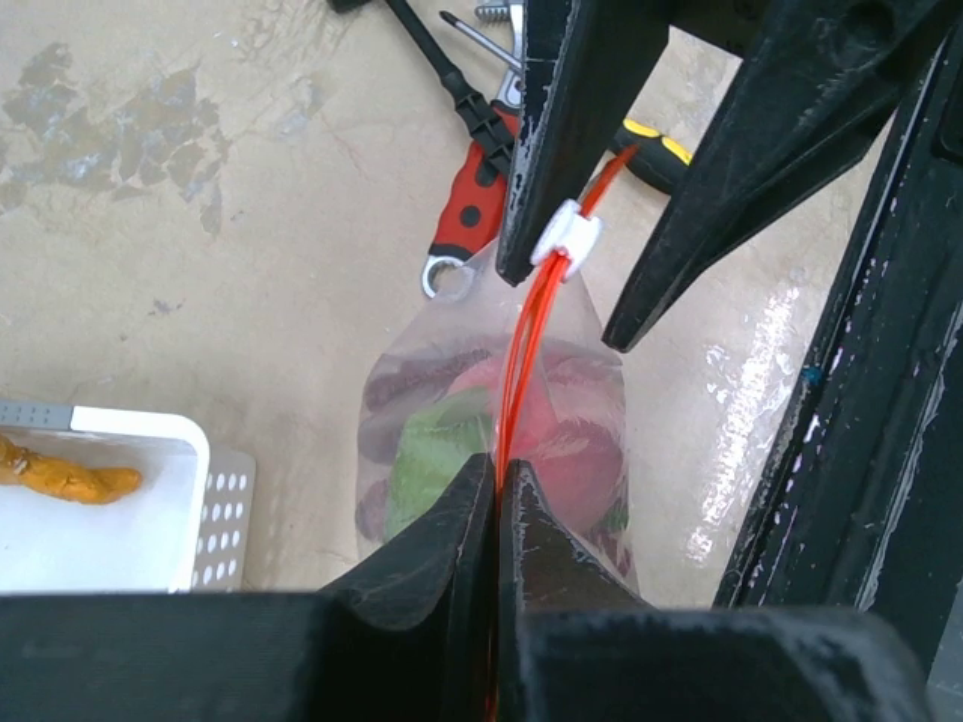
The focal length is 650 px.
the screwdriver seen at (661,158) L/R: Right.
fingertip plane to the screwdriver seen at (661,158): 27 cm.
